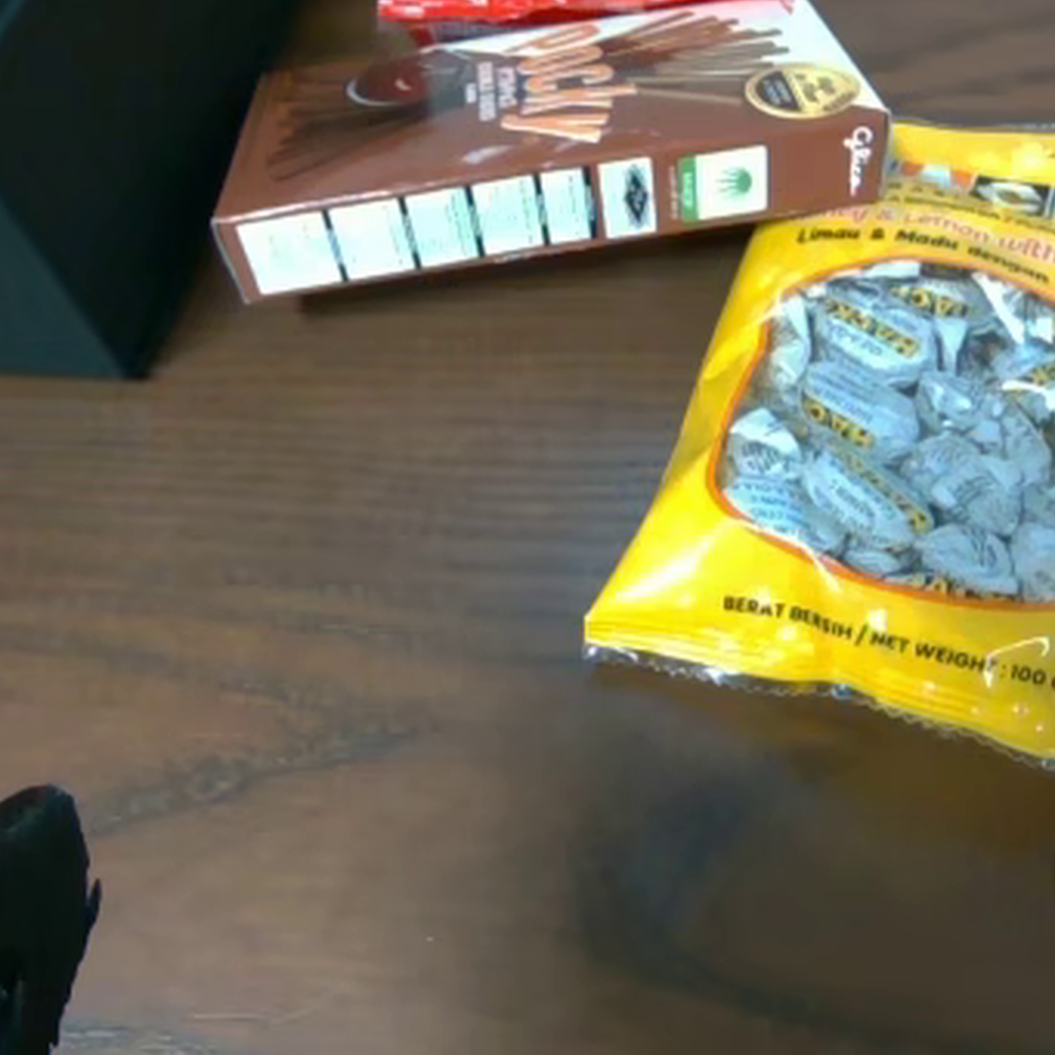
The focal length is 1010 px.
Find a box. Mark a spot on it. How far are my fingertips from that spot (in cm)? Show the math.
Where the fingertips would meet: pixel (554, 862), depth ~ 9.5 cm
Box: pixel (577, 137), depth ~ 21.8 cm
Forward = object depth - fingertip depth = 21.8 - 9.5 = 12.3 cm
Right of the fingertips ~ 0.5 cm
Down from the fingertips ~ -11.2 cm
Total distance = sqrt(forward**2 + right**2 + down**2) = sqrt(12.3**2 + 0.5**2 + (-11.2)**2) = 16.6 cm
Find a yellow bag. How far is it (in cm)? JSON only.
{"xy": [908, 549], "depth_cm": 17.9}
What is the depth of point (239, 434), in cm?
23.3
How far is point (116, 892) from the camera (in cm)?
18.2
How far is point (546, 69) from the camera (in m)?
0.243
